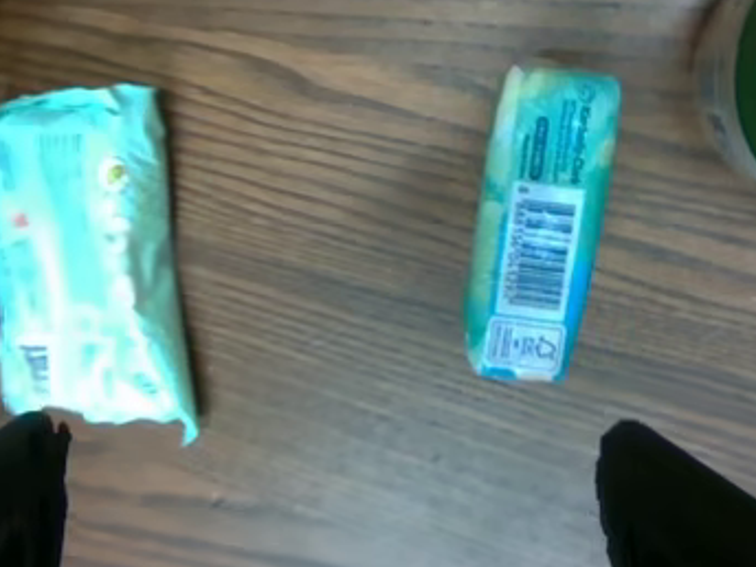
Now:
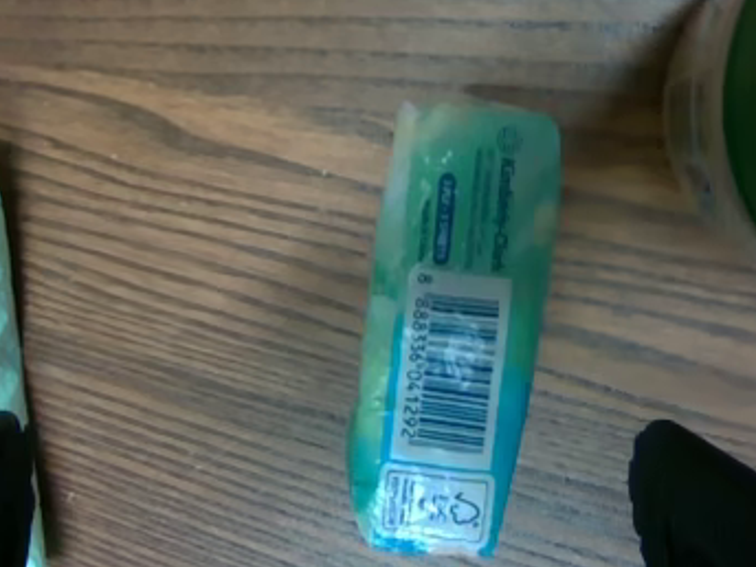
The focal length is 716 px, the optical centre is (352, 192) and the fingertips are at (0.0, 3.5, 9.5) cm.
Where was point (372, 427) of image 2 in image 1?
[482, 291]
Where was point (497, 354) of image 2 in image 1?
[572, 242]
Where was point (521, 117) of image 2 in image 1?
[595, 77]
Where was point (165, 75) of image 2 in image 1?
[295, 37]
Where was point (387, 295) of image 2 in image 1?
[496, 200]
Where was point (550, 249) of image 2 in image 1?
[610, 171]
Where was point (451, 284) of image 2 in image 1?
[542, 193]
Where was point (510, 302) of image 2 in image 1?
[583, 206]
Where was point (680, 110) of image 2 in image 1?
[706, 74]
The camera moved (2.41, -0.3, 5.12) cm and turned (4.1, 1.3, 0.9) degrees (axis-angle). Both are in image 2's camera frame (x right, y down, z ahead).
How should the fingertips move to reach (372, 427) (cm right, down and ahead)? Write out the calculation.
Same point in image 1: (482, 291)
Lens distortion: small
Corrected for the turn = (482, 291) rotated by (-4.1, -1.3, -0.9) degrees = (469, 341)
Shift in x = 469 - 372 = 97 px
Pixels from centre = 469 - 352 = 117 px
Depth = (focal length × move right - pixels from centre × move ahead) / shift = (716 × 2.41 - 117 × 5.12) / 97 = (1725.56 - 599.04) / 97 = 1126.52 / 97 = 11.6 cm
Right of the camera = (x - centre x) × depth / focal length = (372 - 352) × 11.6 / 716 = 0.3 cm
Down from the camera = (y - centre y) × depth / focal length = (427 - 192) × 11.6 / 716 = 3.8 cm
From the fingertips = (right, down, depth) - fingertips = (0.3, 3.8, 11.6) - (0.0, 3.5, 9.5) = (0.3, 0.3, 2.1) cm
Between the fingers? no
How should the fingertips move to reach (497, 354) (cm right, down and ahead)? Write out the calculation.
Same point in image 1: (572, 242)
Lens distortion: small
Corrected for the turn = (572, 242) rotated by (-4.1, -1.3, -0.9) degrees = (557, 290)
Shift in y = 290 - 354 = -64 px
Pixels from centre = 290 - 192 = 98 px
Depth = (focal length × move down - pixels from centre × move ahead) / shift = (716 × (-0.3) - 98 × 5.12) / (-64) = (-214.8 - 501.76) / (-64) = -716.56 / (-64) = 11.2 cm
Right of the camera = (x - centre x) × depth / focal length = (497 - 352) × 11.2 / 716 = 2.3 cm
Down from the camera = (y - centre y) × depth / focal length = (354 - 192) × 11.2 / 716 = 2.5 cm
From the fingertips = (right, down, depth) - fingertips = (2.3, 2.5, 11.2) - (0.0, 3.5, 9.5) = (2.3, -1.0, 1.7) cm
Between the fingers? no
